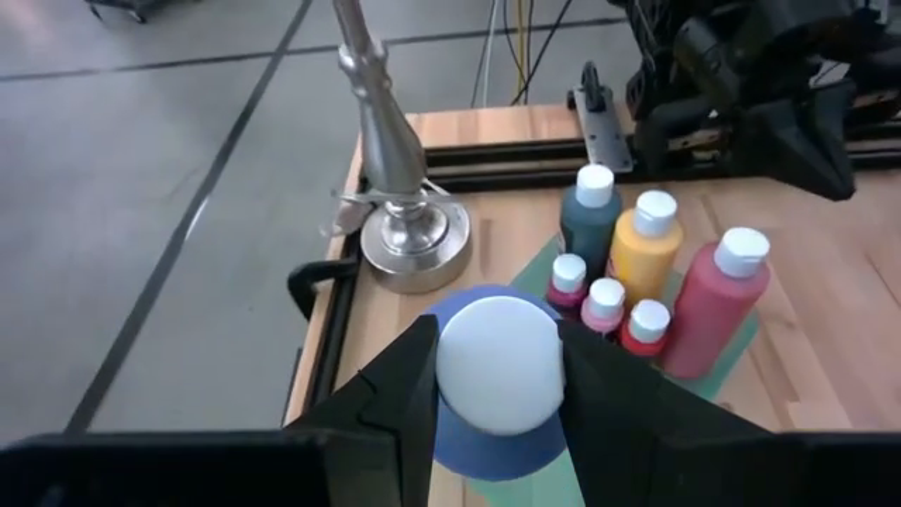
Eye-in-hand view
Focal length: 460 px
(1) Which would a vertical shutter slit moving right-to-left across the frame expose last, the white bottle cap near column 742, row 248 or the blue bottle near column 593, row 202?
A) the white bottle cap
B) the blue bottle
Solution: B
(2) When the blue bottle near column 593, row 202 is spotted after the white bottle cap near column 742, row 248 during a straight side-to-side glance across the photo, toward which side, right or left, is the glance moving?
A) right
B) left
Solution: B
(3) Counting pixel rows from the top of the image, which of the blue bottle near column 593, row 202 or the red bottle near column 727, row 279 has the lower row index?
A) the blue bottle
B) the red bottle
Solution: A
